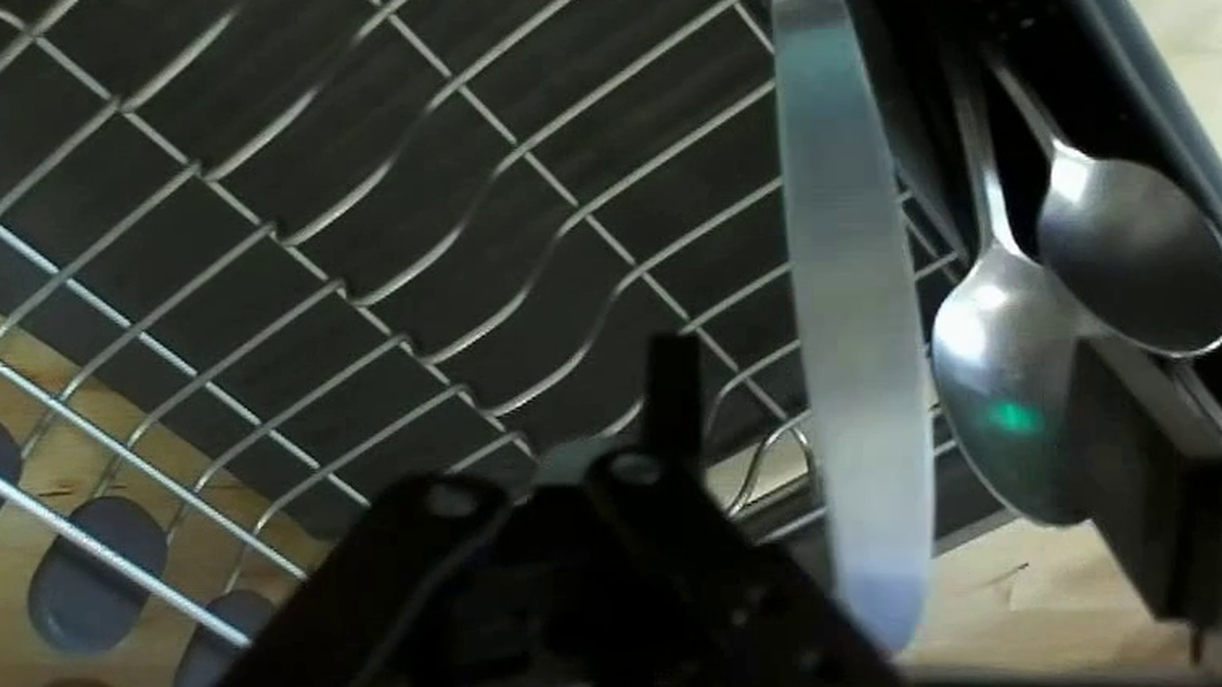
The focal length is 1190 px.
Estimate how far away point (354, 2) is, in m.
0.358
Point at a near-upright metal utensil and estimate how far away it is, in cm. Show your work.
Pixel: (1133, 252)
Opposite edges: (1051, 270), (1136, 164)
Apparent size = √((1136 − 1051)² + (270 − 164)²) = 136 px
Actual size ≈ 3.0 cm
Depth = focal length × actual size ÷ apparent size = 1190 × 3.0 ÷ 136 = 26.2 cm
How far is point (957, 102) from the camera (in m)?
0.278
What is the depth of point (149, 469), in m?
0.422
